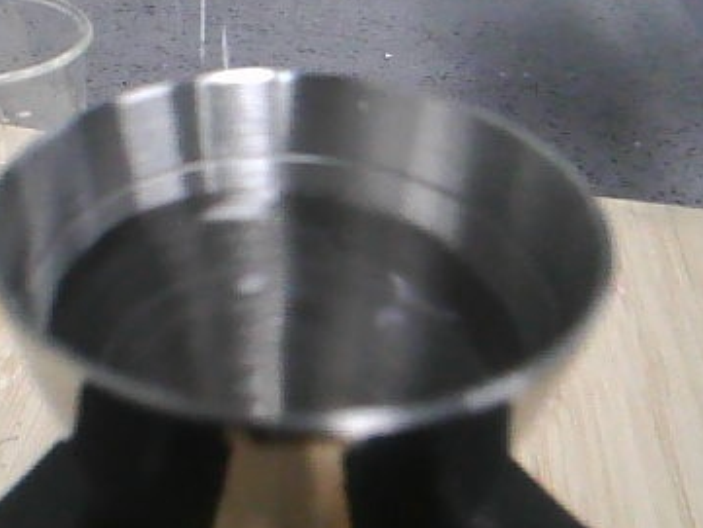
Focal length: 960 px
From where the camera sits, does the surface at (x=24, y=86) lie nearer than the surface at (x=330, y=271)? no
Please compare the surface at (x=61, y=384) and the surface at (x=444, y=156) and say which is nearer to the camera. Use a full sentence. Between the surface at (x=61, y=384) and the surface at (x=444, y=156), the one that comes first in depth is the surface at (x=61, y=384).
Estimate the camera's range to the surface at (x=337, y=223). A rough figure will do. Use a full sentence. From the viewpoint of this photo, the surface at (x=337, y=223) is 11cm away.
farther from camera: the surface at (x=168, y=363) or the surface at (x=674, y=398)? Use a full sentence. Between the surface at (x=168, y=363) and the surface at (x=674, y=398), the one lying at greater depth is the surface at (x=674, y=398).
